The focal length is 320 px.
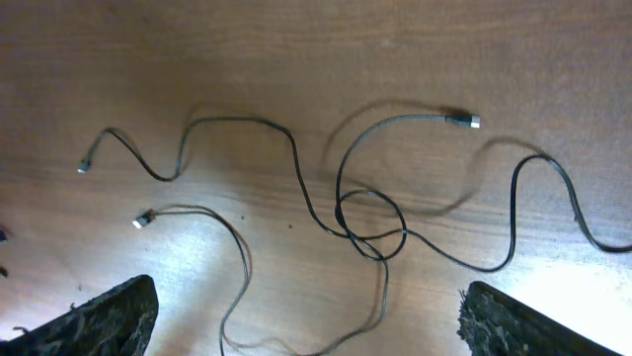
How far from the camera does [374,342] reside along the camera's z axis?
37.0cm

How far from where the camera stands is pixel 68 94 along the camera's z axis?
0.434 m

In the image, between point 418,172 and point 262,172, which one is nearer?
point 418,172

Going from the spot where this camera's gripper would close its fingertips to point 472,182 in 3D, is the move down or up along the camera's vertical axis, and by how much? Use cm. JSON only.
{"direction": "up", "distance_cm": 3.0}

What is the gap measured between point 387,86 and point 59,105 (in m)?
0.451

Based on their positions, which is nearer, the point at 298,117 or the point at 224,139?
the point at 298,117

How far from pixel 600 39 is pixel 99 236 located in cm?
63.0

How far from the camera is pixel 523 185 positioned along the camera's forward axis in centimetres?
27.6

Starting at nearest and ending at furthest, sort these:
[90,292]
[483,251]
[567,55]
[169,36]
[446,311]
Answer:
[567,55], [483,251], [446,311], [169,36], [90,292]

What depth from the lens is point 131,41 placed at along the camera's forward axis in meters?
0.376

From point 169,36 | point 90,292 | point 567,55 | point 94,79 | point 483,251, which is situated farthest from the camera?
point 90,292

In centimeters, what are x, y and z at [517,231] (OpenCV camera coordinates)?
(18.5, 5.0, 28.8)

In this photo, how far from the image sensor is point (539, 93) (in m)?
0.255

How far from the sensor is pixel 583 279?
27.9 centimetres

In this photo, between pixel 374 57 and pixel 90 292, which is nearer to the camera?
pixel 374 57

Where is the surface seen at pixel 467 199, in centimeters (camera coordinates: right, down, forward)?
(14.2, 2.0, 29.5)

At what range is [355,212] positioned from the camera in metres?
0.336

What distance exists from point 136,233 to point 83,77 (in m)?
0.222

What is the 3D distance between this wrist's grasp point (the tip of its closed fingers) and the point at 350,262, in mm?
269

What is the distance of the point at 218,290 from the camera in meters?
0.433

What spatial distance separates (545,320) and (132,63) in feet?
1.465

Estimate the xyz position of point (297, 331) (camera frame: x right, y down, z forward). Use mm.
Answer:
(-20, 196, 405)

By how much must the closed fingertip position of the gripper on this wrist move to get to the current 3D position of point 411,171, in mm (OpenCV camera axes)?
(94, -40, 211)

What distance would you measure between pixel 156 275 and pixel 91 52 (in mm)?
313

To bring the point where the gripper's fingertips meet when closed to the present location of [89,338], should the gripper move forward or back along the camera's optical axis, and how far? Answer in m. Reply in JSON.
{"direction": "back", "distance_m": 0.028}

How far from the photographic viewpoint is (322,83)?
31.3 centimetres

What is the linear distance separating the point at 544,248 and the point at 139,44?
47.4cm
